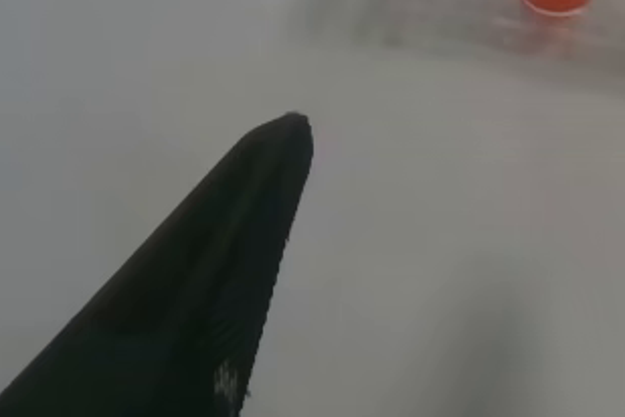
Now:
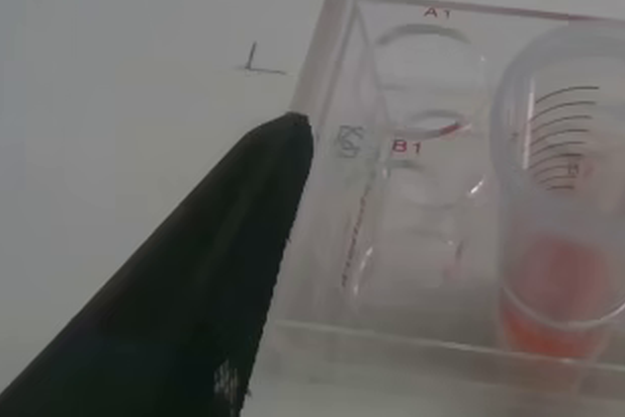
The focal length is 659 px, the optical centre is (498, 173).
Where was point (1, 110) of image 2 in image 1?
out of view
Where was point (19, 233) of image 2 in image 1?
out of view
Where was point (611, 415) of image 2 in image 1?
[594, 74]
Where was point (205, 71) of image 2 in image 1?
out of view
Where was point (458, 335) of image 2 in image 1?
[491, 19]
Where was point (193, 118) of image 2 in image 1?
out of view
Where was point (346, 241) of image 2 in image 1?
out of view
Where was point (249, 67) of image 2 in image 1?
out of view
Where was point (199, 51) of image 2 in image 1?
out of view
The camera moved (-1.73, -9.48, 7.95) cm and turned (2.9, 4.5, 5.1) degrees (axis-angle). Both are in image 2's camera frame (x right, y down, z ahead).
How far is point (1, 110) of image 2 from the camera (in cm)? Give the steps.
Match in image 1: out of view, so can't triangulate
Depth by eye ≈ 23.0 cm
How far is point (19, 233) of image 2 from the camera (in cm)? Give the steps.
Match in image 1: out of view, so can't triangulate
Depth by eye ≈ 20.9 cm
